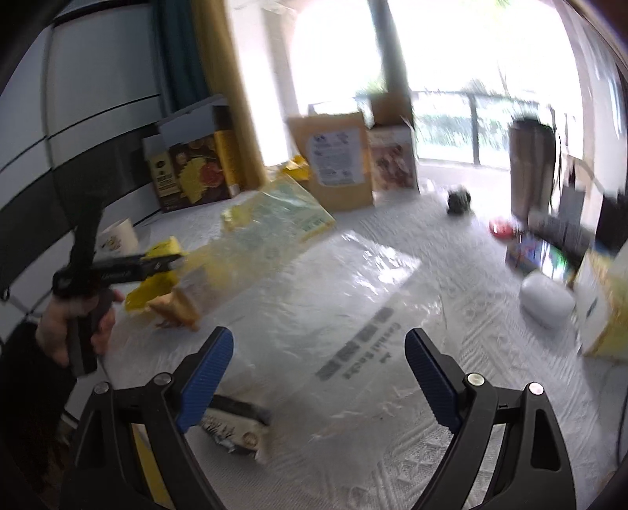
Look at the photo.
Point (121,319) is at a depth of 10 inches.
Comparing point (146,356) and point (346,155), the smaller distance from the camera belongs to point (146,356).
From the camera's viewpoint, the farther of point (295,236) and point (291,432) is point (295,236).
